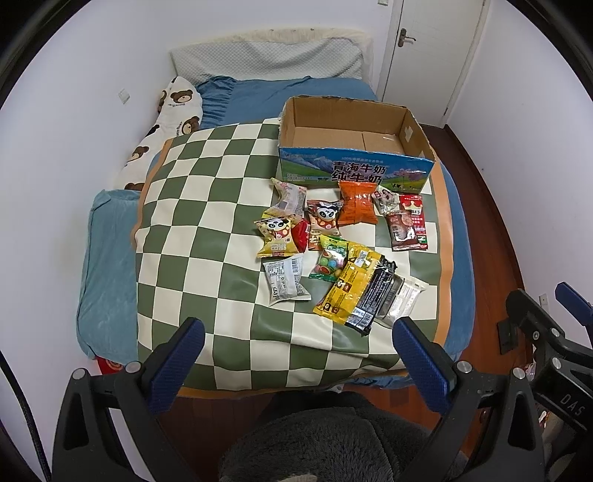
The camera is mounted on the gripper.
The point at (210, 418): more than 200 cm from the lens or not? Yes or no? no
For the log: distance between the point at (195, 294) and the point at (199, 208)? I need it in centimeters. 18.9 cm
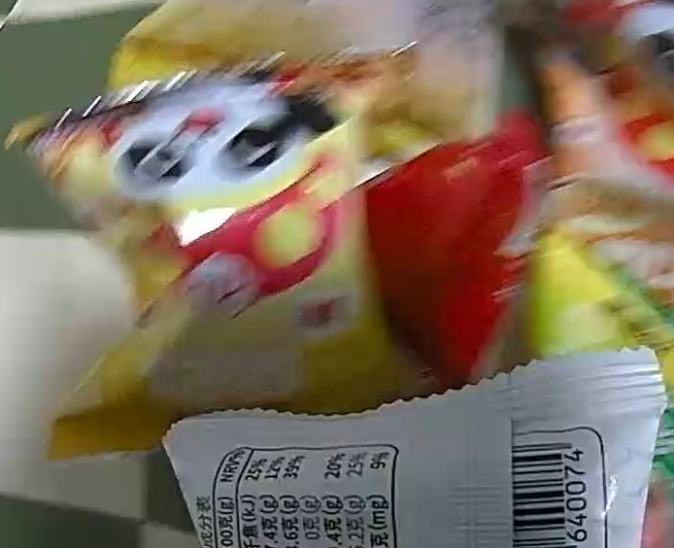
The point at (71, 486): more than 30 cm from the lens or not? Yes or no? no
For the log: distance between the point at (510, 14) and the point at (11, 2)? I need it in centimeters. 16.0 cm
